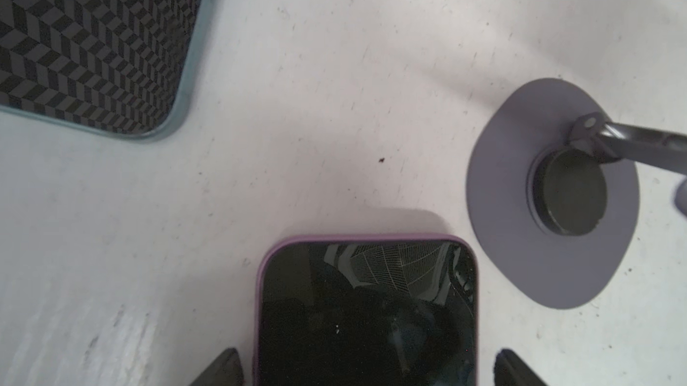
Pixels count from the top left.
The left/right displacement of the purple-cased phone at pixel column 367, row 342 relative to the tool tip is 5 millimetres right.
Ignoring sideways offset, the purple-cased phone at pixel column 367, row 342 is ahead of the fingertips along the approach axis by 8 millimetres.
